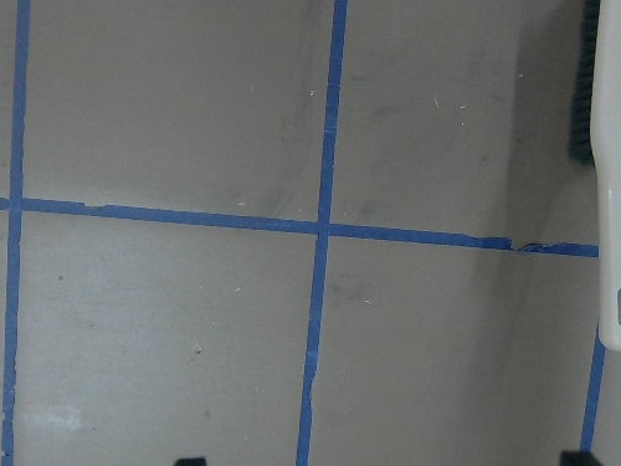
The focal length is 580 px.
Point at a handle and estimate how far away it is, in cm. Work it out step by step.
Position in the image: (620, 332)
Edges: (617, 174), (619, 351)
Size in the image = sqrt((619 - 617)^2 + (351 - 174)^2) = 177 px
Actual size: about 12.2 cm
Depth = focal length * actual size / size in the image = 580 * 12.2 / 177 = 40.0 cm
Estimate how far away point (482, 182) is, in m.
0.461
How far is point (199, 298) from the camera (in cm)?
46.6
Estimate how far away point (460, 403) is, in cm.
48.2
